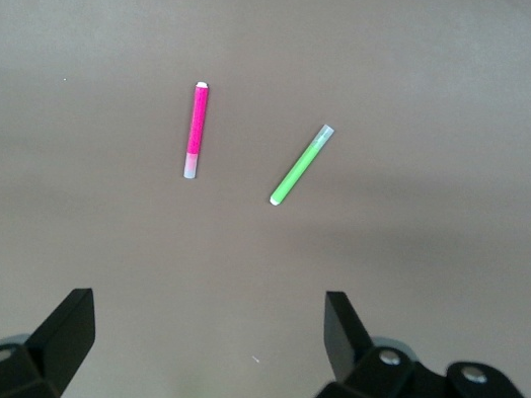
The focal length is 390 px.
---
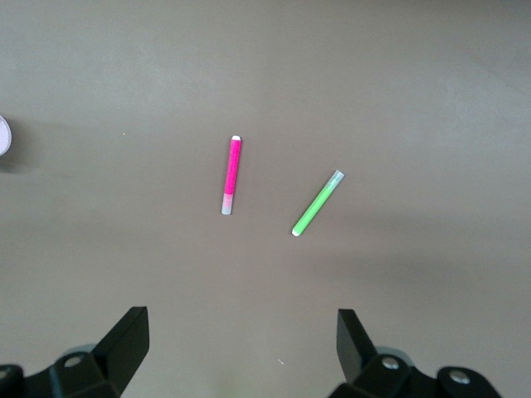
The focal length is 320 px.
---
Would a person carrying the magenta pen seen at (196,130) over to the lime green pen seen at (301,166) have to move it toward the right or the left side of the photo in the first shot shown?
right
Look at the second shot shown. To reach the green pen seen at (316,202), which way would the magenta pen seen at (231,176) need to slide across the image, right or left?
right
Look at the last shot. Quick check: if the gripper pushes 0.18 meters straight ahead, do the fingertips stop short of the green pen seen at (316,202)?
Yes
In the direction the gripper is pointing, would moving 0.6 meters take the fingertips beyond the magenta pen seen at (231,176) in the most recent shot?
Yes
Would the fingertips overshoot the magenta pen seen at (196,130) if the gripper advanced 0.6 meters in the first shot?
Yes
